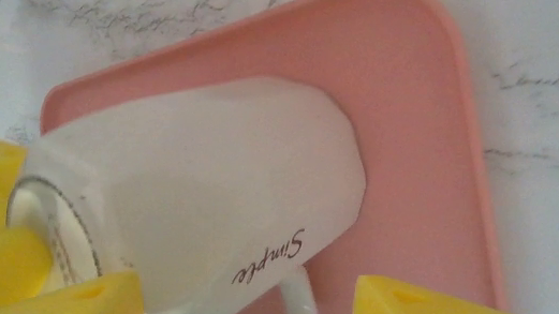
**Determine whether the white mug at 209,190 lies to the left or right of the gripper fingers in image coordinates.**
Left

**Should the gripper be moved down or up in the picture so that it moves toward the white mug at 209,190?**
Up

